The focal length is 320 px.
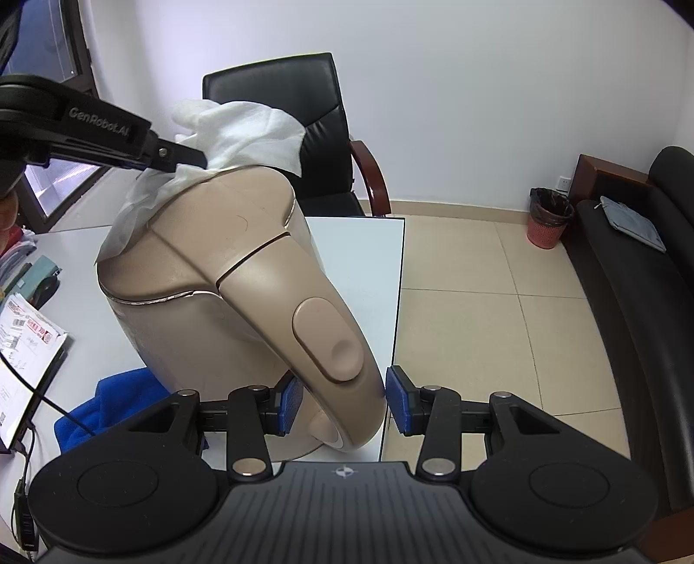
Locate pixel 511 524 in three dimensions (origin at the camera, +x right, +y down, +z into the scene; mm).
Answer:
(26, 35, 36)

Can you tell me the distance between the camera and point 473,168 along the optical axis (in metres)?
1.525

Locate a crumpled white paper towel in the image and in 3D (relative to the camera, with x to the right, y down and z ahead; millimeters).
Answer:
[243, 126], at (-61, -107, 175)

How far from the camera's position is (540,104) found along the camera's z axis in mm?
1153

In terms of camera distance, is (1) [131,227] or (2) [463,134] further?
(2) [463,134]

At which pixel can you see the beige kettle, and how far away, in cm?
(226, 286), 12.3 cm

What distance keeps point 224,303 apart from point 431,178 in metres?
1.709

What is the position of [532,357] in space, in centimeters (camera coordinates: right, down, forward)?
(76.3, 23.8, 111.8)

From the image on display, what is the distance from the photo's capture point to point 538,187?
1.503 metres

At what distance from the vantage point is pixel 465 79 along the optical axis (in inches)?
46.12

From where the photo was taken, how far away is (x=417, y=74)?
120.8 centimetres

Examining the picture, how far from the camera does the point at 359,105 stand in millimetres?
1374

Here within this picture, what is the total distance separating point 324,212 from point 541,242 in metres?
1.241

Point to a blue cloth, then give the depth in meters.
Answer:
(109,408), 0.295 meters

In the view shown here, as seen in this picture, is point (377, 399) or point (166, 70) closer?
point (377, 399)

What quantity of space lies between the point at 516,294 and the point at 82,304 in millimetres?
1563

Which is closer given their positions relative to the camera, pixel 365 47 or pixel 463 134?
pixel 365 47

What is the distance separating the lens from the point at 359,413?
5.57 inches

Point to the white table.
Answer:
[360,269]

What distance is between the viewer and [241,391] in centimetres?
9.9

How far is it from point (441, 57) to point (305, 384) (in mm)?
1570
